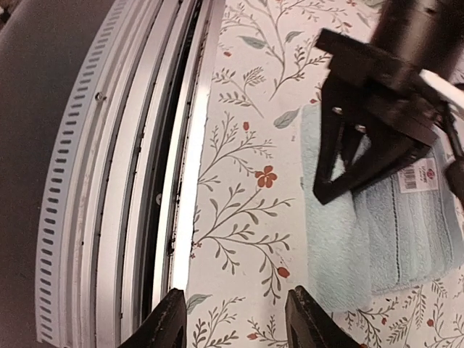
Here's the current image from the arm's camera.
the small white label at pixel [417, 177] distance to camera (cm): 18.6
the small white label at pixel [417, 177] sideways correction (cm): 17.2 to the right
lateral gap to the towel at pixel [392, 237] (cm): 13.3 to the right
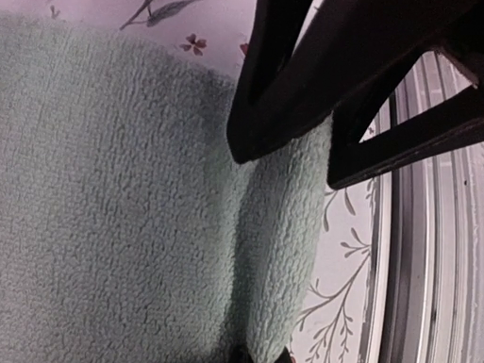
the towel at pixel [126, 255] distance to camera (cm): 8.2
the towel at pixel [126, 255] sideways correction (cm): 3.7 to the left
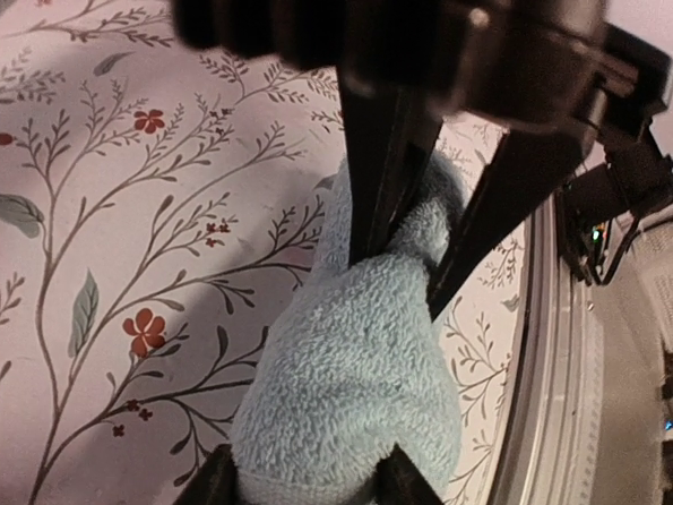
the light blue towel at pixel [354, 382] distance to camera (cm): 8.6
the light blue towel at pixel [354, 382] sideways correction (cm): 1.1 to the right
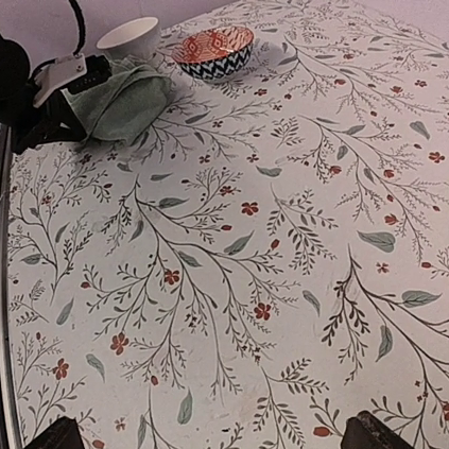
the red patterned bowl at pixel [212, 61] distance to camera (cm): 41.1
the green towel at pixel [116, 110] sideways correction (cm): 12.1 to the left
